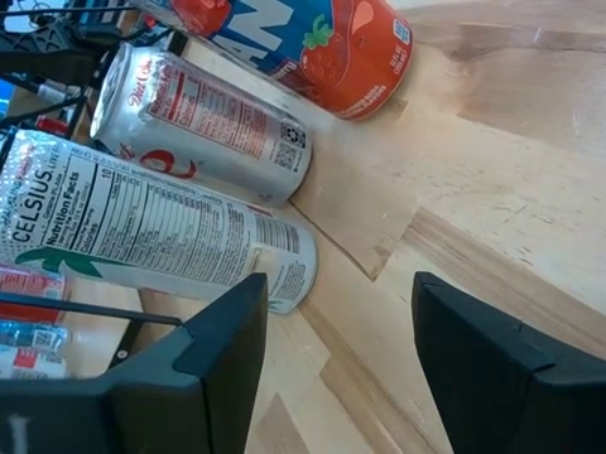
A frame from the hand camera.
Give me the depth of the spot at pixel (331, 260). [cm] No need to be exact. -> Roughly 24 centimeters.
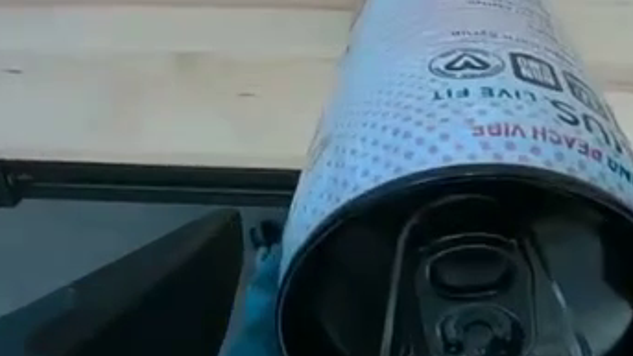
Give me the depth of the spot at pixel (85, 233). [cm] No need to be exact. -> Roughly 31 centimeters.
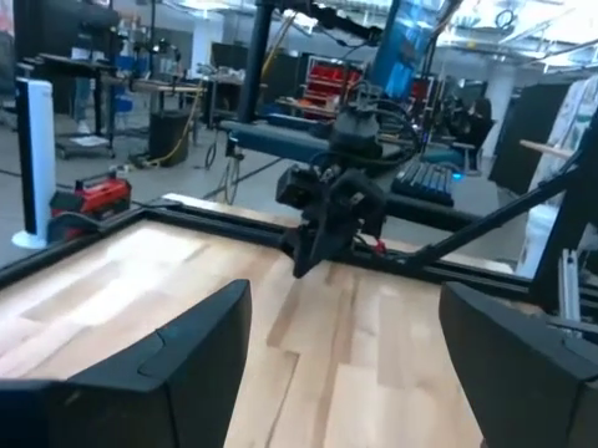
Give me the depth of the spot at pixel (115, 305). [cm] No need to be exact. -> Roughly 49 centimeters.
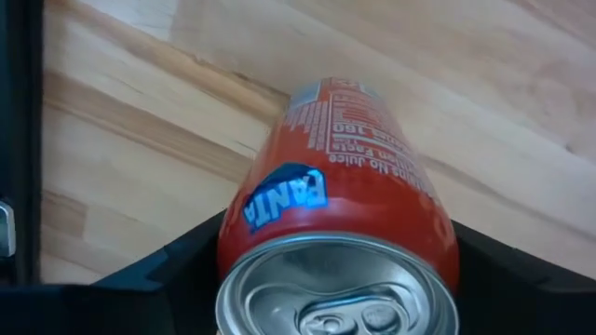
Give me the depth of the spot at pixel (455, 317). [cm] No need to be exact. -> Roughly 7 centimeters.
